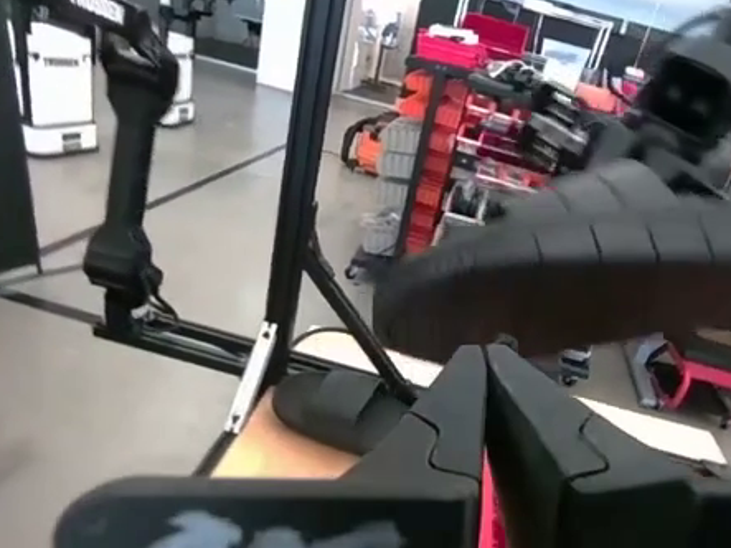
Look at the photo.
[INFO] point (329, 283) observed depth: 28 in
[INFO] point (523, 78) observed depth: 78 in
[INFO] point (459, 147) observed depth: 87 in
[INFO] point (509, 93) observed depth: 79 in
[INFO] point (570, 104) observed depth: 14 in
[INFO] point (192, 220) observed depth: 121 in
